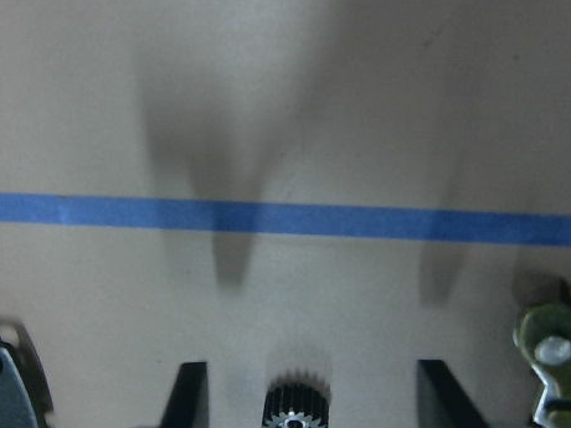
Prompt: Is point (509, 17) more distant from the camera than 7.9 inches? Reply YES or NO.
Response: NO

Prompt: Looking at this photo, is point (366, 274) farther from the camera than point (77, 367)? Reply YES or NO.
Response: NO

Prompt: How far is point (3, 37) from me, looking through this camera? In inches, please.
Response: 5.6 inches

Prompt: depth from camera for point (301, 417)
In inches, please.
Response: 7.3 inches

